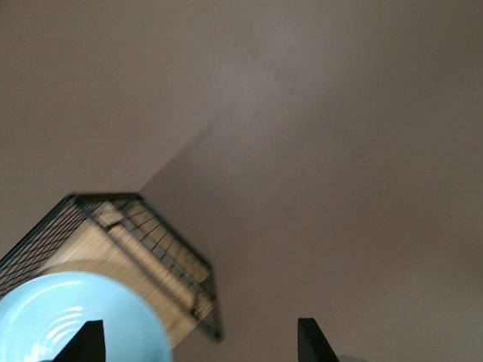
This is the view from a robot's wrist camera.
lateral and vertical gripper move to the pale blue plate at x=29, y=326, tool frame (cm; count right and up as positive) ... -15.9, -6.2
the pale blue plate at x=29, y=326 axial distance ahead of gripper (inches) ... 4.7
